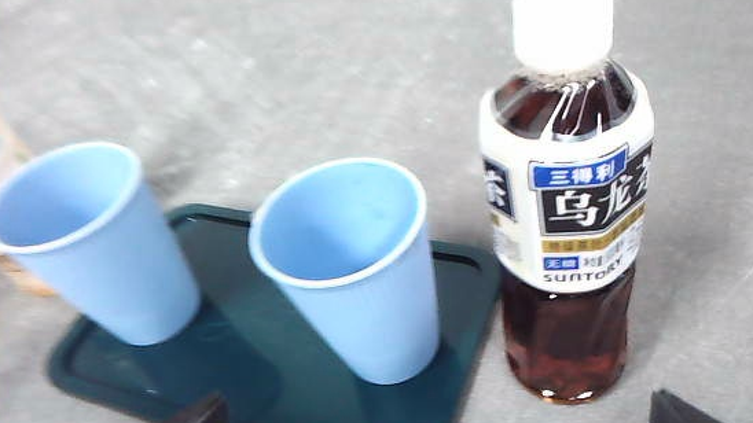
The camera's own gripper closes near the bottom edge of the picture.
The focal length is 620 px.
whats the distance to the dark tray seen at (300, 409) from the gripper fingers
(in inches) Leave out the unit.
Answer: 9.4
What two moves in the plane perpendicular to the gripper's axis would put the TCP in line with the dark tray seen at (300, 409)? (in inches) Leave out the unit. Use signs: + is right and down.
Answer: (-3.0, 5.0)
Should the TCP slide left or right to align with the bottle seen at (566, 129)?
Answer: right
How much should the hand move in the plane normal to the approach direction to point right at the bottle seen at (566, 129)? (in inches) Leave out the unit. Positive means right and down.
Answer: (1.6, -1.6)
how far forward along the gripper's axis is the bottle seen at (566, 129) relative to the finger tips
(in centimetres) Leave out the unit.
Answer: 9.7
